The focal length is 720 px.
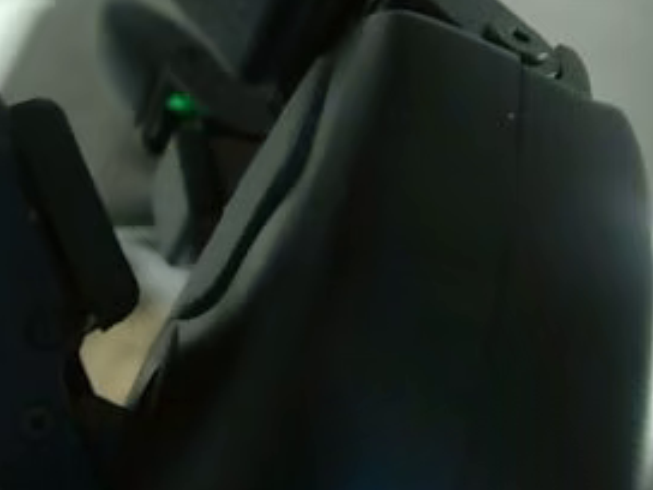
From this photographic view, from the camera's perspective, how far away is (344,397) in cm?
6.0

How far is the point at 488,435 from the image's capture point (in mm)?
63

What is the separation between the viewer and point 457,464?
6.2 centimetres

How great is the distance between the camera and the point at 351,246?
0.210 ft

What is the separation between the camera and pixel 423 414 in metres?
0.06

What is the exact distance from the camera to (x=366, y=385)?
61 mm

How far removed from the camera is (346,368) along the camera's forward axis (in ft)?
0.20

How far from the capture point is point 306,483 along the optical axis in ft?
0.19
